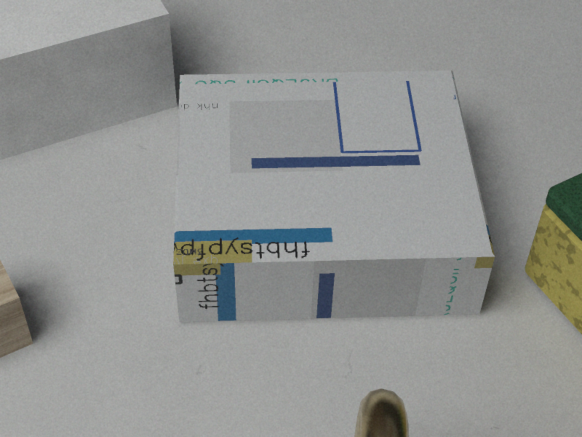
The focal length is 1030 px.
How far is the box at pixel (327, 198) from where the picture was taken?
303 mm

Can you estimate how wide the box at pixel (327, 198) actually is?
91 mm

